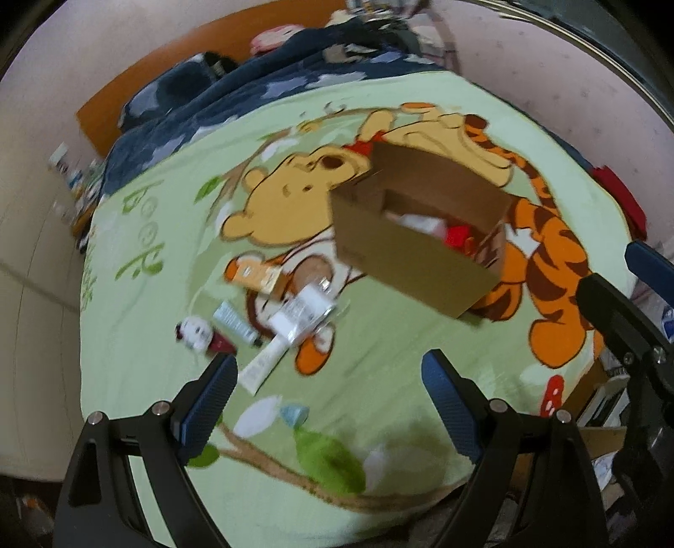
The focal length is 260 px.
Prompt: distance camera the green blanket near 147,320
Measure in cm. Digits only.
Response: 46.4

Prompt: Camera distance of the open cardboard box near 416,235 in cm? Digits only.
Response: 26.7

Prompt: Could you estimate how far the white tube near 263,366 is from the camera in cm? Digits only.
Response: 38.5

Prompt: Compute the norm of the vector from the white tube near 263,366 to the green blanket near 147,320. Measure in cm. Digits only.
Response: 31.2

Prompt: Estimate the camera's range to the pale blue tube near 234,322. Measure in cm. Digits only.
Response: 42.7

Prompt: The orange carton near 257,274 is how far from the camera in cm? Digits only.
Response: 42.3

